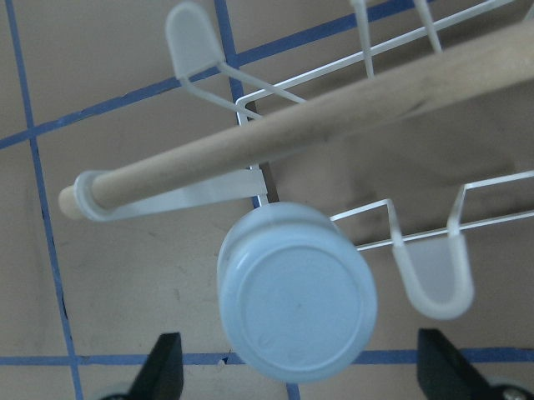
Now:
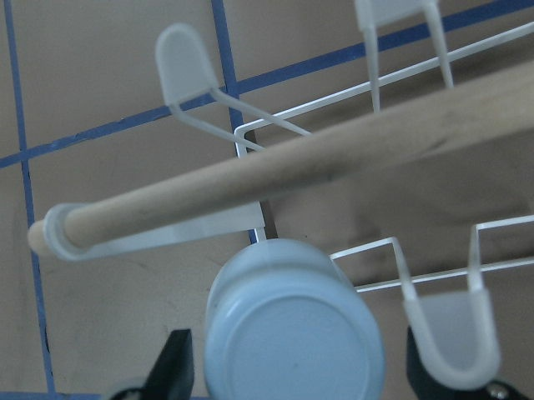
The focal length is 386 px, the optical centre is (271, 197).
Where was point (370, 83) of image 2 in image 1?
[362, 53]
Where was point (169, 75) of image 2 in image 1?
[179, 51]
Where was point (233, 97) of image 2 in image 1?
[236, 69]
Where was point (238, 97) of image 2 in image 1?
[239, 68]
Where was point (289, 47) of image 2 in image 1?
[286, 18]
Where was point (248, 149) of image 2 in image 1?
[248, 118]
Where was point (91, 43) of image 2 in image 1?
[91, 20]
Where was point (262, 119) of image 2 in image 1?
[263, 90]
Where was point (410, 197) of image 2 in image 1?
[403, 161]
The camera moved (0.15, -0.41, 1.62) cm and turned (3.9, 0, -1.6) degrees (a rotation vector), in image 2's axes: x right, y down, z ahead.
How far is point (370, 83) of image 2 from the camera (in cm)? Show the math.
In image 1: (362, 53)
Lens distortion: small
With the camera's turn undone = (362, 53) rotated by (-3.9, 0, 1.6) degrees = (364, 85)
Shift in x = 364 - 370 = -6 px, too small to triangulate
Estimated depth ≈ 26.1 cm
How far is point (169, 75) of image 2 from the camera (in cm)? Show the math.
In image 1: (179, 51)
Lens distortion: small
With the camera's turn undone = (179, 51) rotated by (-3.9, 0, 1.6) degrees = (185, 78)
Shift in x = 185 - 169 = 16 px
Pixels from centre = 185 - 271 = -86 px
Depth = (focal length * move right - pixels from centre * move ahead) / shift = (386 * 0.15 - (-86) * 1.62) / 16 = (57.9 - (-139.32)) / 16 = 197.22 / 16 = 12.3 cm
